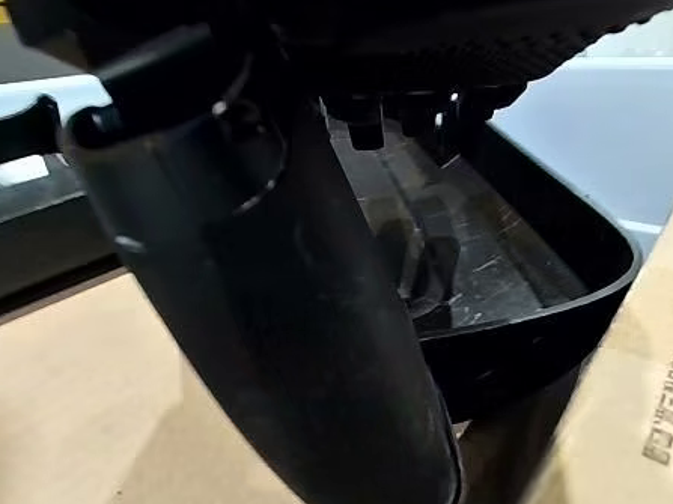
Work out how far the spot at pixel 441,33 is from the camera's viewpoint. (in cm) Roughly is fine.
Approximately 5 cm
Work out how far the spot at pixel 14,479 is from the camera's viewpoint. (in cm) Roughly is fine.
Approximately 13 cm
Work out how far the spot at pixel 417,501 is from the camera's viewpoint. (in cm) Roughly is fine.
Approximately 8 cm
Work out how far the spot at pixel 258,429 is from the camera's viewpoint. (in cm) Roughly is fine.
Approximately 7 cm
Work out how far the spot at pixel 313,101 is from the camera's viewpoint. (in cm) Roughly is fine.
Approximately 6 cm
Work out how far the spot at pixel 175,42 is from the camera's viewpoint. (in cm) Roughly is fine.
Approximately 5 cm
